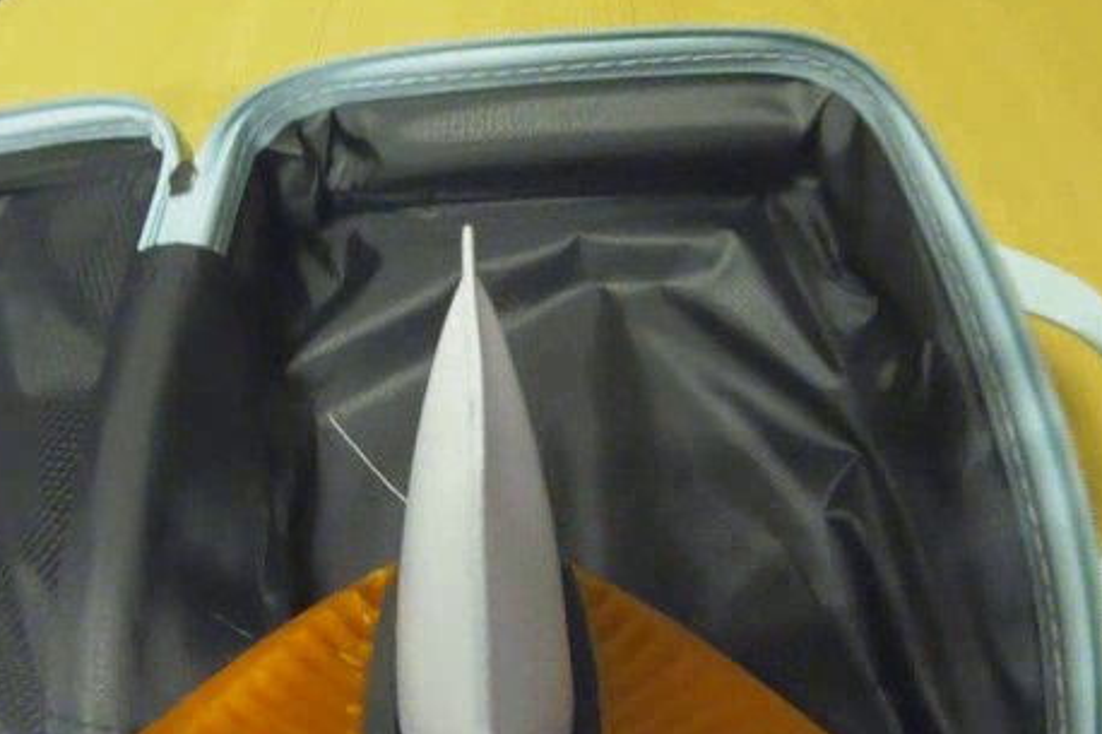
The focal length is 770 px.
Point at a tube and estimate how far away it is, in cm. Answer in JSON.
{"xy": [477, 547], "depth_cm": 10.1}
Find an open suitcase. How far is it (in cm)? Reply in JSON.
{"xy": [1006, 354], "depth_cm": 16.2}
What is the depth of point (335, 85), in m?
0.247
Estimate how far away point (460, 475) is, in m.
0.110
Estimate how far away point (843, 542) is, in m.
0.199
